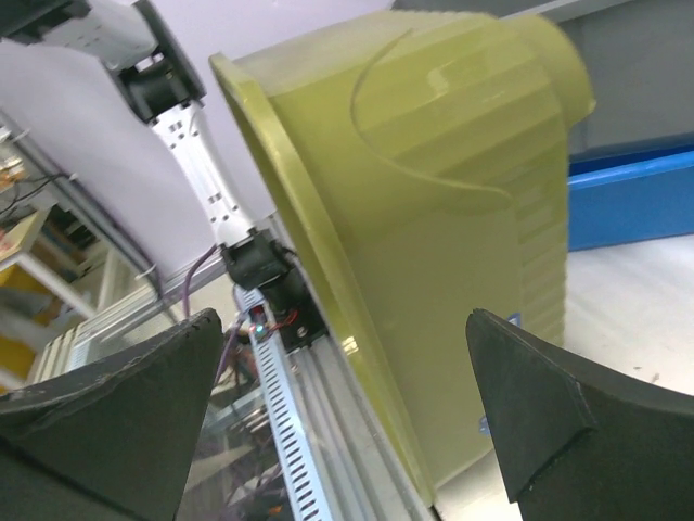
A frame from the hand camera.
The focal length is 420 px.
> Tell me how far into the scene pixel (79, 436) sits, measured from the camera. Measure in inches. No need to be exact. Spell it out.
three inches
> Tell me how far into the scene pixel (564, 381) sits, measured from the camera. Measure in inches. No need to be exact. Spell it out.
three inches
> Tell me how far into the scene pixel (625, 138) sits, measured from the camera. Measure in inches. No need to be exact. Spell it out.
sixteen inches
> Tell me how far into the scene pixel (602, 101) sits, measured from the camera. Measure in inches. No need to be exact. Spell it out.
fifteen inches
